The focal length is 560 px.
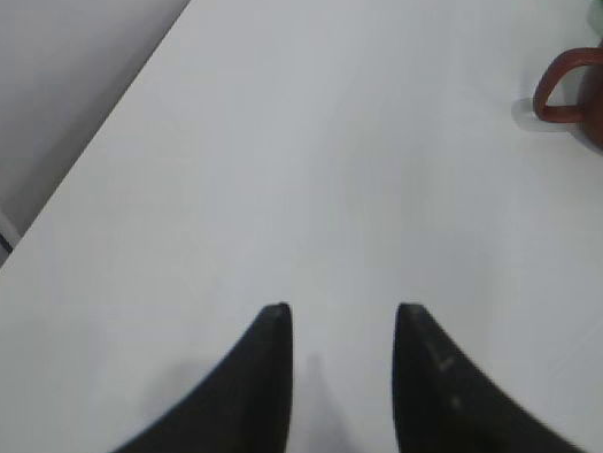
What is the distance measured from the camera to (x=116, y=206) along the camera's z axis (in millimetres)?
379

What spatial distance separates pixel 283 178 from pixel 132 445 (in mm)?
317

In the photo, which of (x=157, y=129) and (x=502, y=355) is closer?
(x=502, y=355)

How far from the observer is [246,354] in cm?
9.6

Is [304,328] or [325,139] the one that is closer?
[304,328]

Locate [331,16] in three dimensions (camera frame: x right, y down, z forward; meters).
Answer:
(0.027, -0.190, 0.503)

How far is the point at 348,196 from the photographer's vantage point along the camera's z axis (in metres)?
0.370

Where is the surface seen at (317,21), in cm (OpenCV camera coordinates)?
(1.4, -18.5, 50.1)

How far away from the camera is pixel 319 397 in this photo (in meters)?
0.289

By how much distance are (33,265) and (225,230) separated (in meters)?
0.116

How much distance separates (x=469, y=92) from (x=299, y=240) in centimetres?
18.8

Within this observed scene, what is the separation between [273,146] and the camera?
1.326 feet

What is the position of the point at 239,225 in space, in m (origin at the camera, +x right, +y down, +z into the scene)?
(-0.039, -0.001, 0.361)

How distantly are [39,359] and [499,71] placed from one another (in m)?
0.375

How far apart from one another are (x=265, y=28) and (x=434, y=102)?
175 mm

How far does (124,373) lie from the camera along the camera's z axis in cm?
30.6

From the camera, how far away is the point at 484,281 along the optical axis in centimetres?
32.2

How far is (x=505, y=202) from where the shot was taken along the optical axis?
356 millimetres

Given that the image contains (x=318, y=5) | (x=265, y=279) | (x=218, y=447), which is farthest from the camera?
(x=318, y=5)

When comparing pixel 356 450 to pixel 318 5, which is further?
pixel 318 5

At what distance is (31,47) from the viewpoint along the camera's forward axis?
49.3 cm

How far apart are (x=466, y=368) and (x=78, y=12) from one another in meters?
0.522

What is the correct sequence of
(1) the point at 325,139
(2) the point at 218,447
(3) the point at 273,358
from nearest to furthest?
(2) the point at 218,447, (3) the point at 273,358, (1) the point at 325,139
